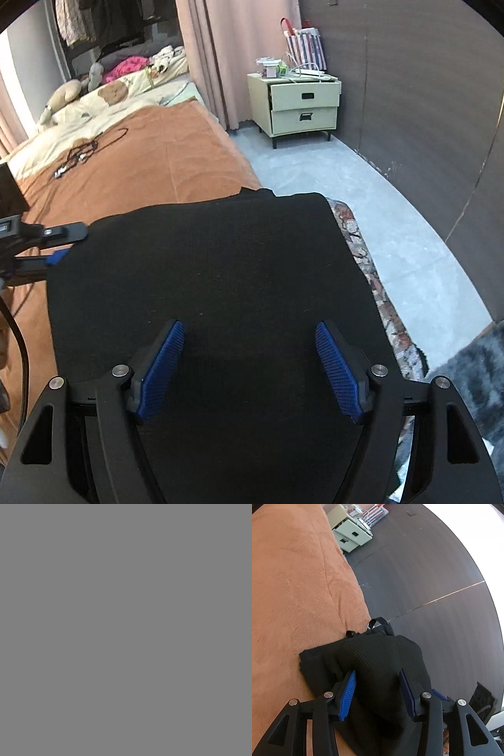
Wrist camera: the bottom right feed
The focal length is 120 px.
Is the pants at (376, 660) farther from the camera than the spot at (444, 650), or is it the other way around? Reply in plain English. Seen from the camera, of the pants at (376, 660) and the spot at (444, 650) the further one is the spot at (444, 650).
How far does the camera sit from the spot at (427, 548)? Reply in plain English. The camera sees the spot at (427, 548) at a depth of 80.6 cm.
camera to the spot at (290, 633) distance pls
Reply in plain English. The spot at (290, 633) has a depth from the camera of 12.2 cm.
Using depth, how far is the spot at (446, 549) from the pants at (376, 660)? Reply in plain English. Going straight from the spot at (446, 549) to the pants at (376, 660) covers 110.8 cm.
